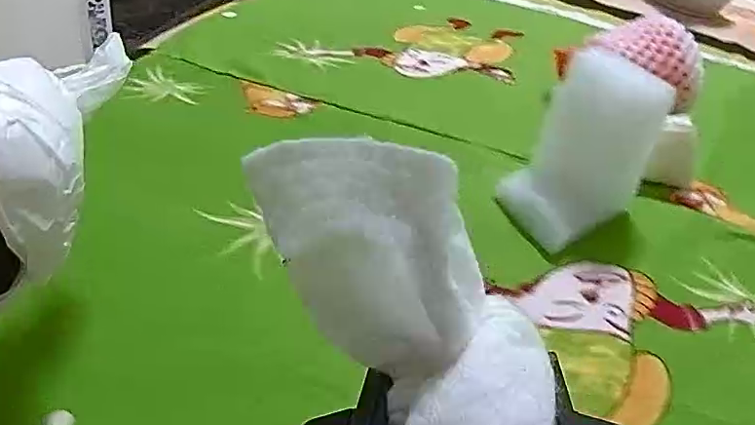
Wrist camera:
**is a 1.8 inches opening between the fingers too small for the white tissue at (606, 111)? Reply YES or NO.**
YES

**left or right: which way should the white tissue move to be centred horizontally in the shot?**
Left

